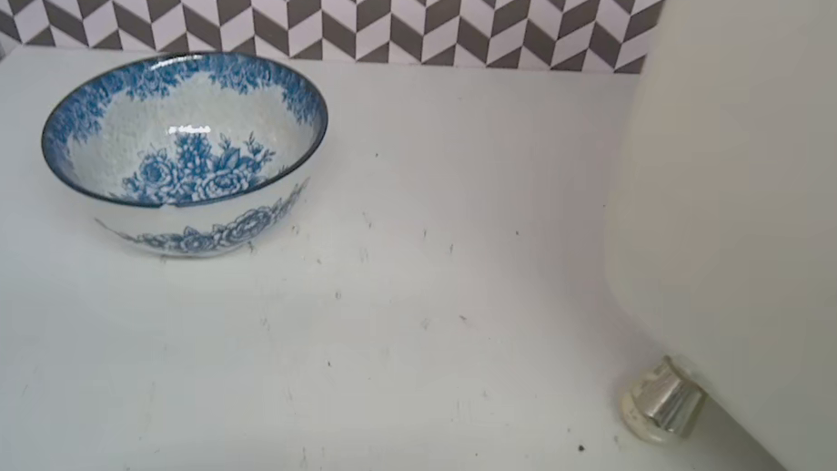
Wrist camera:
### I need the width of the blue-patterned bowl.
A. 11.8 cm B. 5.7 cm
A

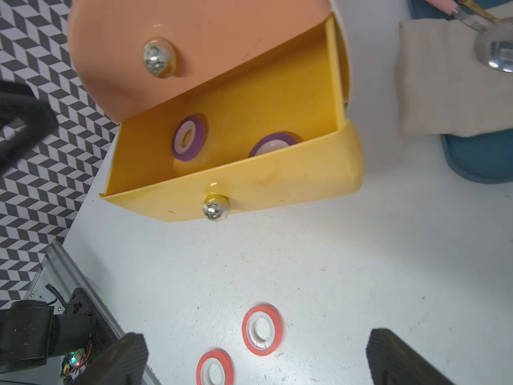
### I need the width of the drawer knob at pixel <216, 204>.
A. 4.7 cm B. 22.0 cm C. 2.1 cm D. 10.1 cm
C

